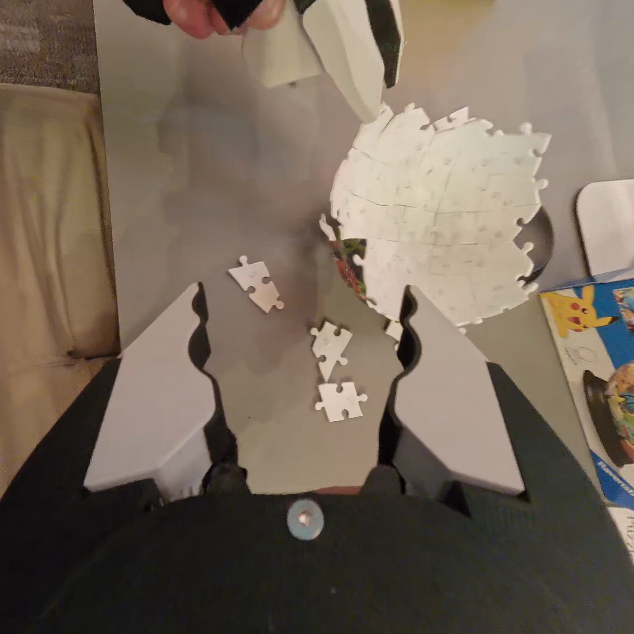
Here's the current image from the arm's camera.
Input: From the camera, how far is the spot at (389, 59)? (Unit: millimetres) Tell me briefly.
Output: Roughly 165 millimeters.
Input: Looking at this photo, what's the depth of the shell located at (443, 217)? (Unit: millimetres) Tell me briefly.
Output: 215 millimeters.
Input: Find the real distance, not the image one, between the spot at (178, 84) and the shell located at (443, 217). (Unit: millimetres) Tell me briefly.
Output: Roughly 213 millimeters.
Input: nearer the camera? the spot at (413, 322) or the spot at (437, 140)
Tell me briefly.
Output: The spot at (413, 322), it seems.
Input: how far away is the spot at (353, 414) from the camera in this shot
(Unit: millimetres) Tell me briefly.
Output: Approximately 226 millimeters.
